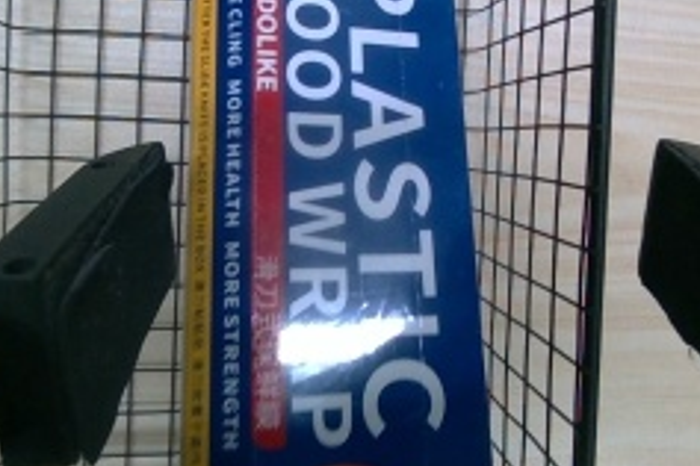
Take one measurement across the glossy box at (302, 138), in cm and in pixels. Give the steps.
Real size: about 4.7 cm
Edges: (193, 138), (462, 138)
Size in the image = 462 - 193 = 269 px
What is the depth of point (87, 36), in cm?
19.3
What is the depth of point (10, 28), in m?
0.186
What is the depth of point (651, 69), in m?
0.224
